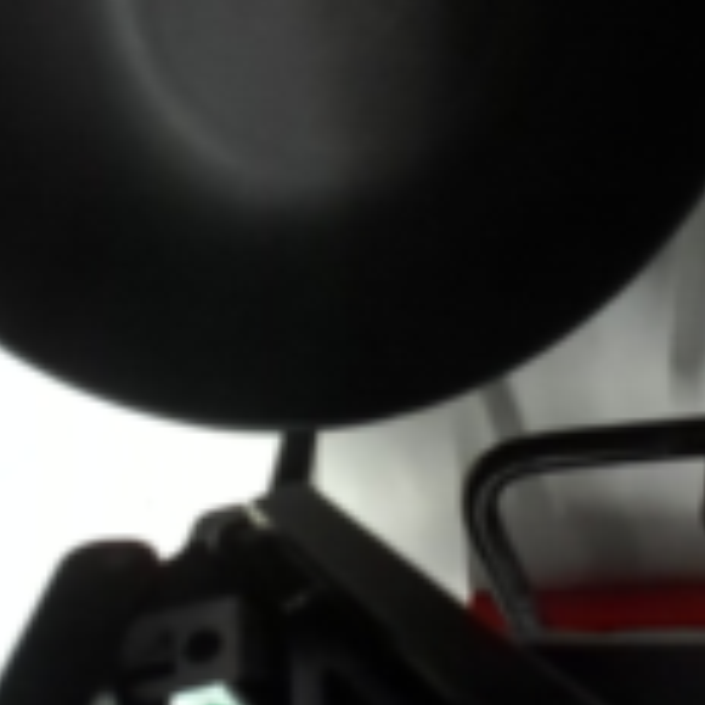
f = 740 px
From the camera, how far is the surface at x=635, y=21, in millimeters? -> 152
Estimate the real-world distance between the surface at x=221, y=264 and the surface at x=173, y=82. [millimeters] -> 48
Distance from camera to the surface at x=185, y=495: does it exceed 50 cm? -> no
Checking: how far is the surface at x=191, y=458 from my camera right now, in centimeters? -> 21.7
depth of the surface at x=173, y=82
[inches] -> 7.2
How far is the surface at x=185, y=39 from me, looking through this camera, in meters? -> 0.180
